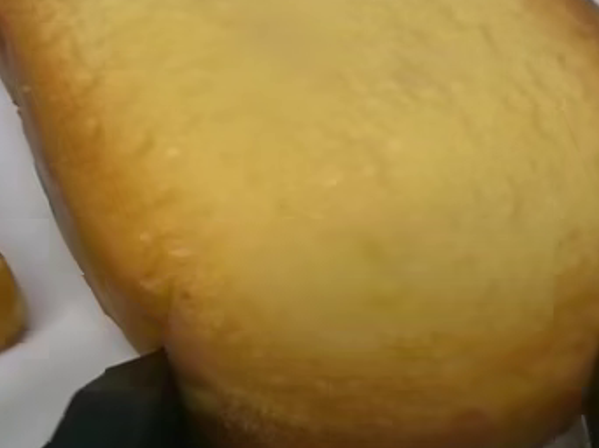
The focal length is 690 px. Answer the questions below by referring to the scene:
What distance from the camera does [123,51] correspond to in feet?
0.366

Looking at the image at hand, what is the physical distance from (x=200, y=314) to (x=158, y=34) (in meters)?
0.050

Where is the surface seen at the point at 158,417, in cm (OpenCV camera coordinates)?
(-1.7, 2.3, 8.0)

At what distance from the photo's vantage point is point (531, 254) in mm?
91

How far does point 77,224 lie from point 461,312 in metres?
0.053

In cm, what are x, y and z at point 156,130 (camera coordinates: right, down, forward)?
(-2.0, -1.3, 10.0)

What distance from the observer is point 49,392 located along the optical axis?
9.6 centimetres

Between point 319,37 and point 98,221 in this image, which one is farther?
point 319,37

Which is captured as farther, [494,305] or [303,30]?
[303,30]

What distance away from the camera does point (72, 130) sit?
0.337 ft

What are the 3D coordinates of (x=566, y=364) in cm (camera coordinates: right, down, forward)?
(3.5, 1.8, 8.7)

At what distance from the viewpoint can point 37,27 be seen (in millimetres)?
116

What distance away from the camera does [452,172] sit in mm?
97

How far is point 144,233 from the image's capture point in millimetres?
90

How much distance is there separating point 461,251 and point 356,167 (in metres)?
0.018

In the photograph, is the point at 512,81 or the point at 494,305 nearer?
the point at 494,305

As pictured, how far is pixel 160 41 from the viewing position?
11.3 centimetres

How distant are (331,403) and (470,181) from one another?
0.121 ft

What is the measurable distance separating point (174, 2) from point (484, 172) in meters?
0.059

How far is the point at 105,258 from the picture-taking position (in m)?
0.092

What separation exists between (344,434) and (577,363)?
0.033 m
